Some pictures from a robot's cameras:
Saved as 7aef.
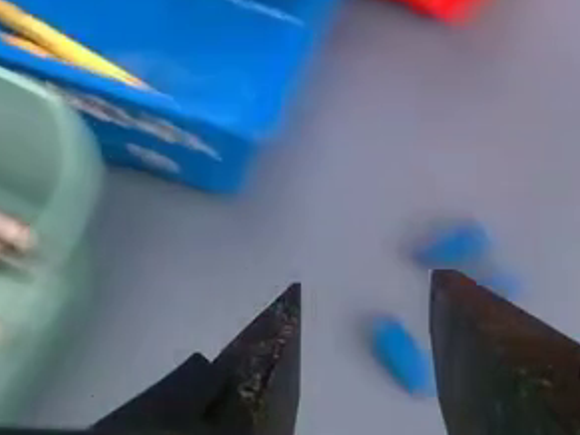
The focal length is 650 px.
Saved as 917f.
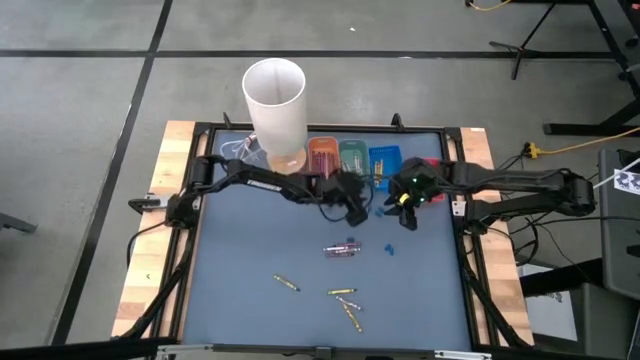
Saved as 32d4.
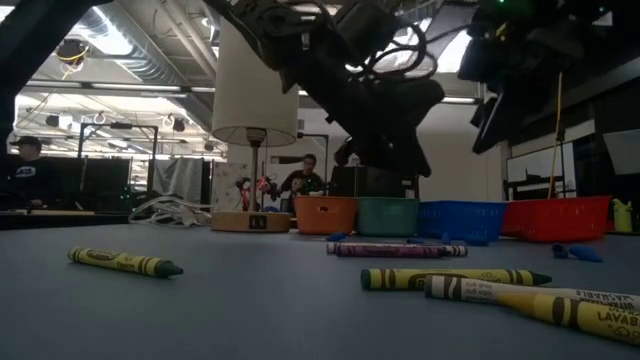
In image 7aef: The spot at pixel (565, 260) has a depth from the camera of 21 cm.
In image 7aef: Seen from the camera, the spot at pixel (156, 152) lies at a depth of 19 cm.
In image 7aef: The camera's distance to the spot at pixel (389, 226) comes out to 21 cm.
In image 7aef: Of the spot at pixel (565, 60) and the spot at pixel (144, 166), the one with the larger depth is the spot at pixel (565, 60).
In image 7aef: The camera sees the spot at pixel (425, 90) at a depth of 24 cm.
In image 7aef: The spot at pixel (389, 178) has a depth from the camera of 22 cm.
